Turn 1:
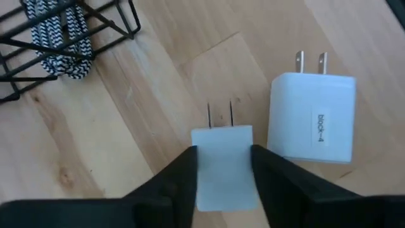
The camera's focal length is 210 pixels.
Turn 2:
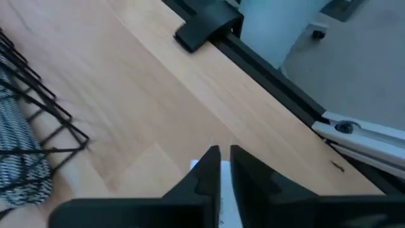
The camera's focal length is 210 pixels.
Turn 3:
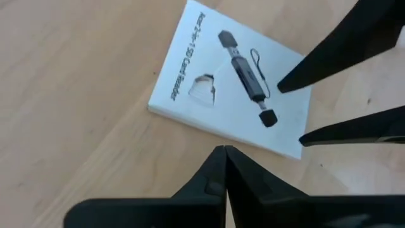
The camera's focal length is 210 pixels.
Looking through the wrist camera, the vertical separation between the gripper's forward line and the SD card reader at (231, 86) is 2.6 cm up.
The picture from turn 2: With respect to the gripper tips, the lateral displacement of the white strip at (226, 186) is 0.4 cm to the right.
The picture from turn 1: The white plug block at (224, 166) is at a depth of 10.4 cm.
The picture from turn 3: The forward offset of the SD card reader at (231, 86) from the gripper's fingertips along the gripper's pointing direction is 4.4 cm.
